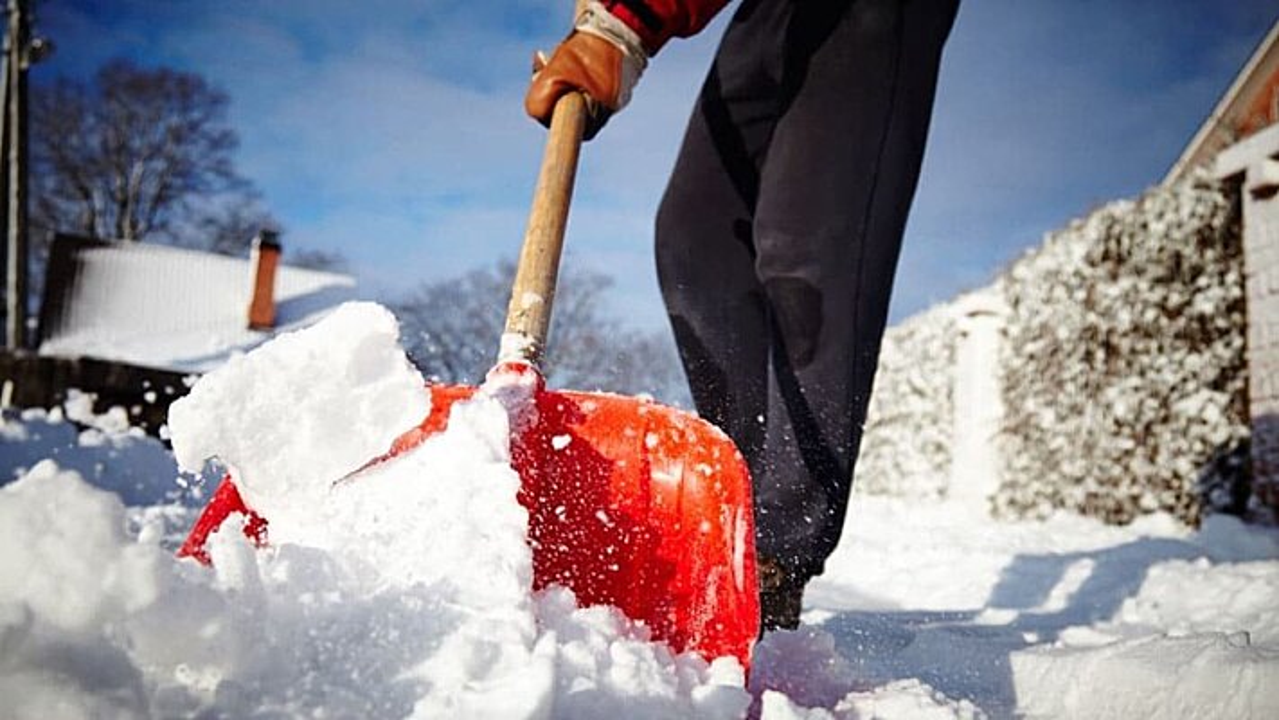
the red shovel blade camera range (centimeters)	90
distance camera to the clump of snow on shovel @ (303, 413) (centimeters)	84
